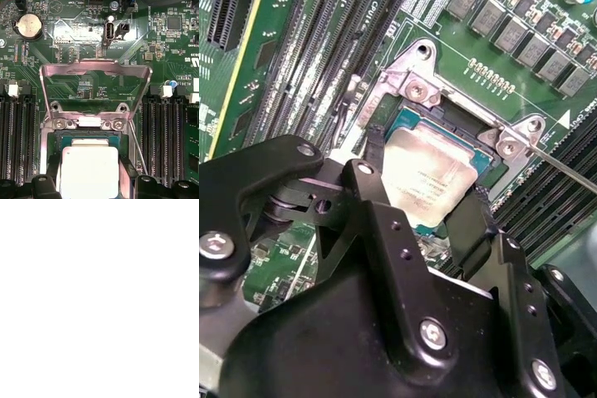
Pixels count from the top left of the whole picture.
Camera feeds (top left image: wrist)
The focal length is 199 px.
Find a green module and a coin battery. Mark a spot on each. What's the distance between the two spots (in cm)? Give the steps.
Green module: at (196, 149), depth ≈ 14.1 cm
Coin battery: at (29, 26), depth ≈ 16.2 cm
Difference in the image plane ≈ 15.6 cm
Depth difference = 16.2 - 14.1 = 2.1 cm
Total distance = √(difference in the image plane² + depth difference²) = √(15.6² + 2.1²) = 15.7 cm
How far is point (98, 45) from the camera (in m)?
0.167
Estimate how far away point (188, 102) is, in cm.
15.1
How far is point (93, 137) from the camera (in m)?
0.155
